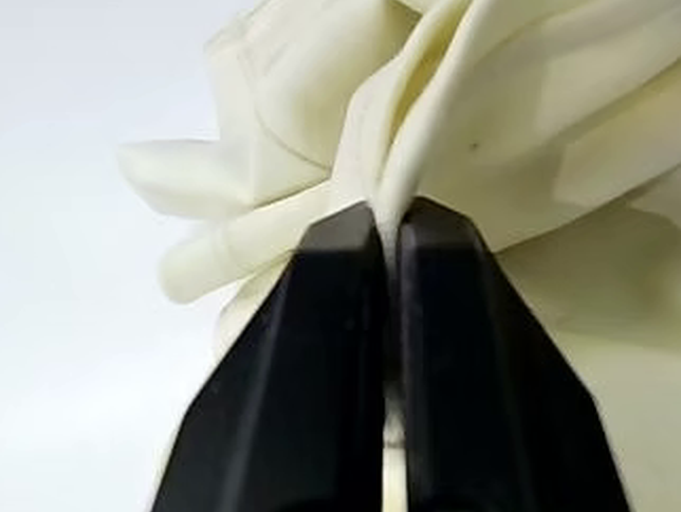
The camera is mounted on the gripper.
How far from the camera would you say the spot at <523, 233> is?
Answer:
112 mm
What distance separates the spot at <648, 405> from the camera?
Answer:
116 mm
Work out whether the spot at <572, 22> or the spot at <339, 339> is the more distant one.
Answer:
the spot at <572, 22>
